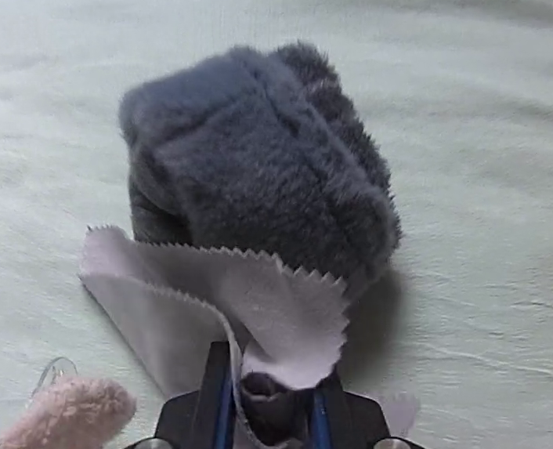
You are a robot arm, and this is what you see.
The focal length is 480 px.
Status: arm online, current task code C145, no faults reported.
- What's the straight distance from the surface at (139, 374) over to the grey cleaning cloth seen at (219, 298)?
- Around 2.1 inches.
- Distance of the grey cleaning cloth seen at (219, 298) from the lens?
- Maybe 4.9 inches.
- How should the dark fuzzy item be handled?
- Grip it gently but firmly around its body, since it looks soft and could squash or slip.
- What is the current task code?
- C145
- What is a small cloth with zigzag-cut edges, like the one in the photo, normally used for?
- It is normally used for wiping delicate surfaces such as lenses or screens.
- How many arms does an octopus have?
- An octopus has eight arms.
- How far is it from the surface at (84, 146) over to the surface at (437, 241)?
- Straight line: 5.9 inches.
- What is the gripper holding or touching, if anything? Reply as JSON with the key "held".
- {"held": "light grey cloth with zigzag edges"}
